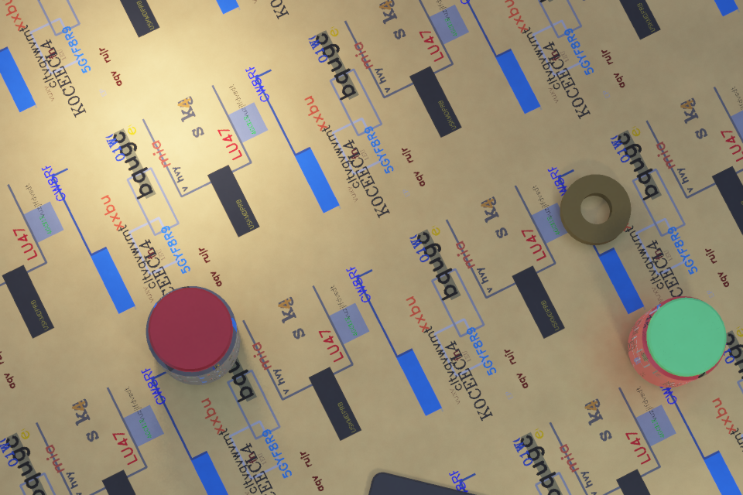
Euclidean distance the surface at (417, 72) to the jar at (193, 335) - 1.3 feet
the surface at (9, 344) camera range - 7.6 feet
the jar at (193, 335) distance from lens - 7.2 feet
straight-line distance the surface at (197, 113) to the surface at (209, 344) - 0.9 feet
